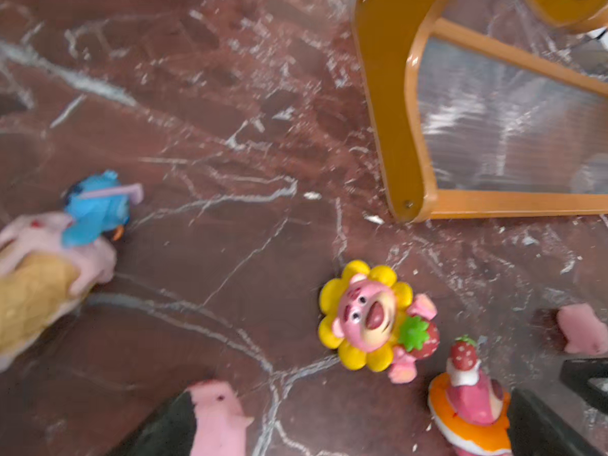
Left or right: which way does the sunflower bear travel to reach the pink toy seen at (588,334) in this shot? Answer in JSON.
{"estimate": "right"}
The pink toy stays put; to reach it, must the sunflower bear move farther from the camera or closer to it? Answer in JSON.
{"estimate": "farther"}
